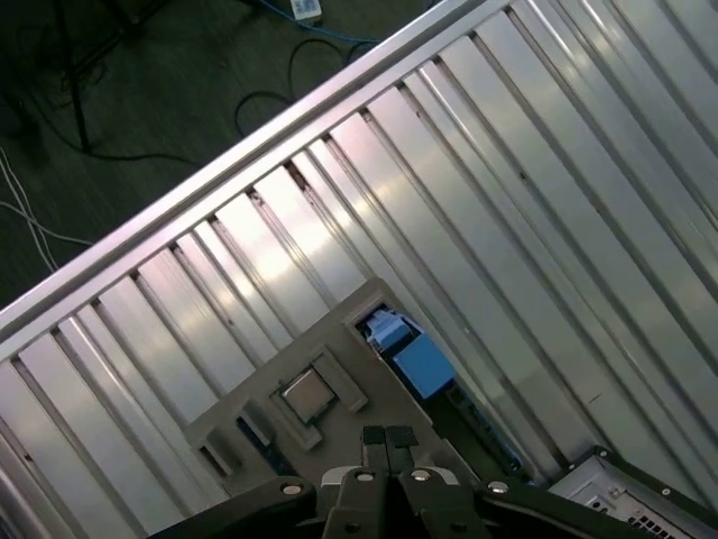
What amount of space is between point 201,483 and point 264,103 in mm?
1079

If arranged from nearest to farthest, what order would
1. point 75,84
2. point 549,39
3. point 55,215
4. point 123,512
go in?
point 123,512 < point 549,39 < point 75,84 < point 55,215

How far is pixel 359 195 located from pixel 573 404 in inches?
10.25

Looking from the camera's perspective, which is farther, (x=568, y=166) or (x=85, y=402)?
(x=568, y=166)

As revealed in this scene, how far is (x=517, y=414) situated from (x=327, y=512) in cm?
31.5

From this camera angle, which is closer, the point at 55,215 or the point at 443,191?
the point at 443,191

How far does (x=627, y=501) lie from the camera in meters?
0.327

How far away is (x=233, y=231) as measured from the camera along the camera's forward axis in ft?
1.240

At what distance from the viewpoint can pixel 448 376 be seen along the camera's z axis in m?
0.220

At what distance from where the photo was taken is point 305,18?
1229 millimetres

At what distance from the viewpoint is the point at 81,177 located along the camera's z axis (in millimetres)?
1203

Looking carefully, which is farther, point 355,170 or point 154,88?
point 154,88

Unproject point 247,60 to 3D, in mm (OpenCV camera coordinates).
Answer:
(-302, -594, 1226)

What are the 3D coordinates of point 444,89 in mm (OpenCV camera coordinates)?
(78, -163, 391)

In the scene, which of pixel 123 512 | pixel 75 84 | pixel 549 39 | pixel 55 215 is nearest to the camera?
pixel 123 512

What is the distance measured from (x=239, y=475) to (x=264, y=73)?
113.8 centimetres

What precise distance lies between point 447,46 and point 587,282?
24.2 cm

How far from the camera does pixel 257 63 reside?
4.025 ft

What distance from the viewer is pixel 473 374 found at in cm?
38.1

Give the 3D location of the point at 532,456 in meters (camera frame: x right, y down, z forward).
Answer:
(0.151, 0.156, 0.380)

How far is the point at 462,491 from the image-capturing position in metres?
0.109

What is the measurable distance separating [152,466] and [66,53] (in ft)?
3.608

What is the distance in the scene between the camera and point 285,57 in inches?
48.48
